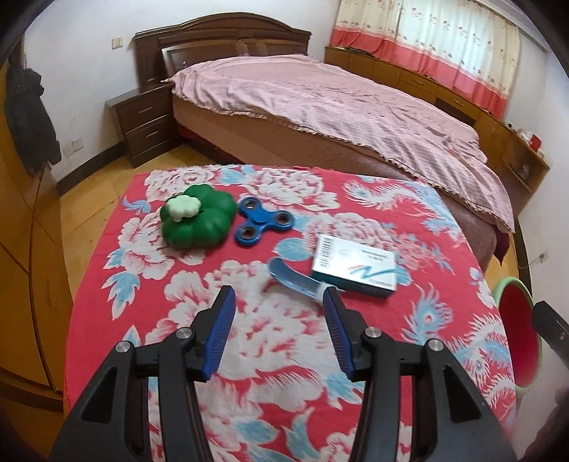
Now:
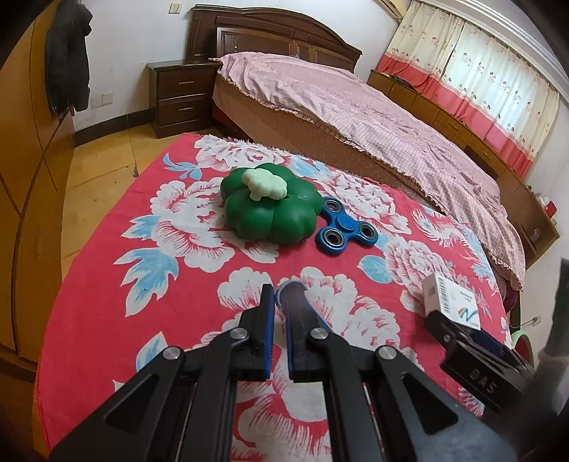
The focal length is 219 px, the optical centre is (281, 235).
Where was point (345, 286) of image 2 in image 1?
[259, 270]
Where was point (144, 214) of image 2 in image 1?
[115, 249]
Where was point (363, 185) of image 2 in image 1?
[289, 174]
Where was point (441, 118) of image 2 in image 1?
[404, 77]
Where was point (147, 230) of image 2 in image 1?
[118, 260]
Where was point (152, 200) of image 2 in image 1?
[119, 237]
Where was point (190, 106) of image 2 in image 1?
[155, 131]
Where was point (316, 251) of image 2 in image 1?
[235, 246]
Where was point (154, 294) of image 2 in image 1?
[127, 302]
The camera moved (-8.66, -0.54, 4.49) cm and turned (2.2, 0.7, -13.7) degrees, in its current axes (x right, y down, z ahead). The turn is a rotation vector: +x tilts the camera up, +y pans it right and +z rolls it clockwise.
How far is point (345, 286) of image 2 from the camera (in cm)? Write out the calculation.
In image 1: (259, 270)
Lens distortion: small
Corrected for the turn = (259, 270) rotated by (-2.2, -0.7, 13.7) degrees = (247, 272)
Shift in x = 247 - 345 = -98 px
Pixels from centre = 247 - 281 = -34 px
Depth = (focal length * move right - pixels from centre * move ahead) / shift = (219 * (-8.66) - (-34) * 4.49) / (-98) = (-1896.54 - (-152.66)) / (-98) = -1743.88 / (-98) = 17.8 cm
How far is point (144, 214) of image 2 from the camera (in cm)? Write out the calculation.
In image 1: (115, 249)
Lens distortion: too large to triangulate
Depth ~ 16.8 cm
